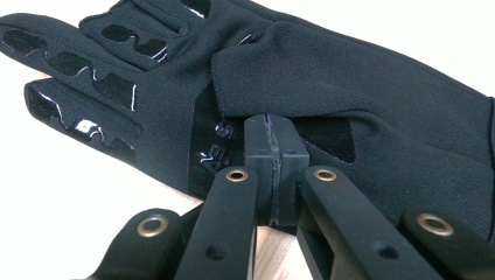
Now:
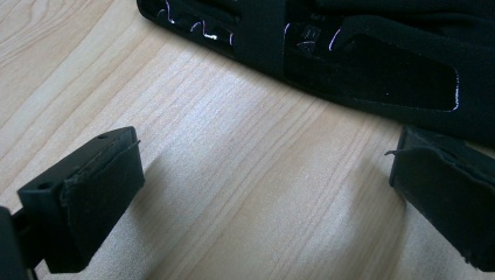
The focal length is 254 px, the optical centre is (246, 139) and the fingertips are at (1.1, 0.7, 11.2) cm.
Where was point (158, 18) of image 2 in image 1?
[49, 121]
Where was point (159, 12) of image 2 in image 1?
[51, 117]
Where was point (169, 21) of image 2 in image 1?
[62, 126]
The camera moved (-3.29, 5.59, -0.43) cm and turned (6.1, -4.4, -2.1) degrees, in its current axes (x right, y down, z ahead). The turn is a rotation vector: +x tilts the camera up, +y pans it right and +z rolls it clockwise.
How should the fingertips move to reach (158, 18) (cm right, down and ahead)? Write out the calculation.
Same point in image 1: (49, 121)
Lens distortion: small
Without the rotation = (49, 121) rotated by (-6.1, 4.4, 2.1) degrees = (79, 142)
Parallax in y = 142 - 18 = 124 px
Pixels from centre = 142 - 139 = 3 px
Depth = (focal length × move down - pixels from centre × move ahead) / parallax = (254 × 5.59 - 3 × (-0.43)) / 124 = (1419.86 - (-1.29)) / 124 = 1421.15 / 124 = 11.5 cm
Right of the camera = (x - centre x) × depth / focal length = (158 - 246) × 11.5 / 254 = -4.0 cm
Down from the camera = (y - centre y) × depth / focal length = (18 - 139) × 11.5 / 254 = -5.5 cm
From the fingertips = (right, down, depth) - fingertips = (-4.0, -5.5, 11.5) - (1.1, 0.7, 11.2) = (-5.1, -6.2, 0.3) cm
Between the fingers? no
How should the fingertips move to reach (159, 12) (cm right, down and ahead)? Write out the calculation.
Same point in image 1: (51, 117)
Lens distortion: small
Without the rotation = (51, 117) rotated by (-6.1, 4.4, 2.1) degrees = (82, 138)
Parallax in y = 138 - 12 = 126 px
Pixels from centre = 138 - 139 = -1 px
Depth = (focal length × move down - pixels from centre × move ahead) / parallax = (254 × 5.59 - (-1) × (-0.43)) / 126 = (1419.86 - 0.43) / 126 = 1419.43 / 126 = 11.3 cm
Right of the camera = (x - centre x) × depth / focal length = (159 - 246) × 11.3 / 254 = -3.9 cm
Down from the camera = (y - centre y) × depth / focal length = (12 - 139) × 11.3 / 254 = -5.7 cm
From the fingertips = (right, down, depth) - fingertips = (-3.9, -5.7, 11.3) - (1.1, 0.7, 11.2) = (-5.0, -6.4, 0.1) cm
Between the fingers? no
